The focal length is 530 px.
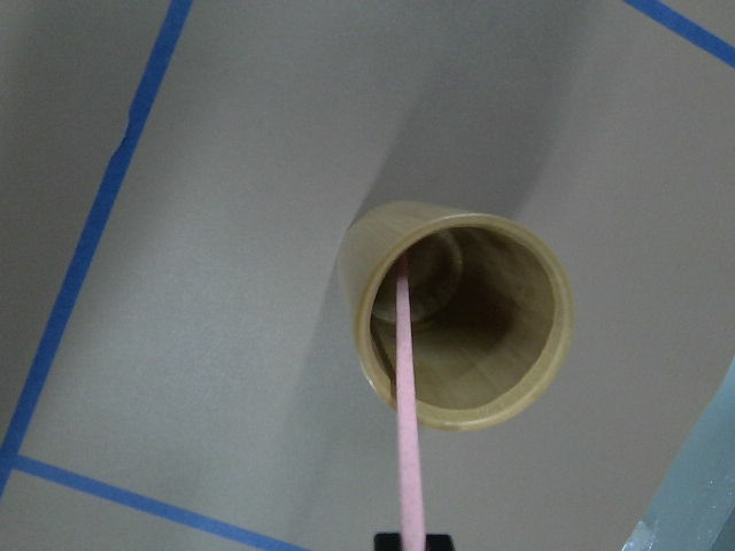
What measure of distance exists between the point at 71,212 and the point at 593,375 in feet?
1.078

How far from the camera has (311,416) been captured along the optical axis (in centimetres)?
32.8

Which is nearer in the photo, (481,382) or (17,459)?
(481,382)

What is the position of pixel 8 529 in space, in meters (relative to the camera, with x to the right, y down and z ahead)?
(-0.218, 0.155, 0.319)

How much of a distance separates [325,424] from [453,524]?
0.113 m

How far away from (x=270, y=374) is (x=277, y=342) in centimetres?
2.1

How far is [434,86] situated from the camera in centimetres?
30.0

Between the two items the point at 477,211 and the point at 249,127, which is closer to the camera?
the point at 249,127

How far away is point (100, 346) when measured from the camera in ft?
1.002

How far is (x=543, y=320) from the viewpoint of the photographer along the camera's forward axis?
0.202 metres

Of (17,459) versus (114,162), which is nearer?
(114,162)

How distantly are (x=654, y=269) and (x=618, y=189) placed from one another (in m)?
0.057

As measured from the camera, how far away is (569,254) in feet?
1.076

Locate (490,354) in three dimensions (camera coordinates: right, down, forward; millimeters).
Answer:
(53, 35, 231)

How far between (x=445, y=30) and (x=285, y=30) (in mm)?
88

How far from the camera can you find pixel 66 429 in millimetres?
312

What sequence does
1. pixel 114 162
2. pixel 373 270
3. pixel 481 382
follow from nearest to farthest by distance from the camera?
pixel 373 270
pixel 481 382
pixel 114 162

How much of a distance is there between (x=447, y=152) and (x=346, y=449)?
193 millimetres

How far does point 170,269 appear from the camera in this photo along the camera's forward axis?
0.302 meters

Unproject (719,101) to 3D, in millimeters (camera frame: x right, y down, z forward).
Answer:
(213, -105, 320)

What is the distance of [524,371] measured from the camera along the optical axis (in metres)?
0.203

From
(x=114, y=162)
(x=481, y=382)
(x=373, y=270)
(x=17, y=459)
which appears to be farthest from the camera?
(x=17, y=459)

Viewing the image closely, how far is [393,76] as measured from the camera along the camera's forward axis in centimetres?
29.6
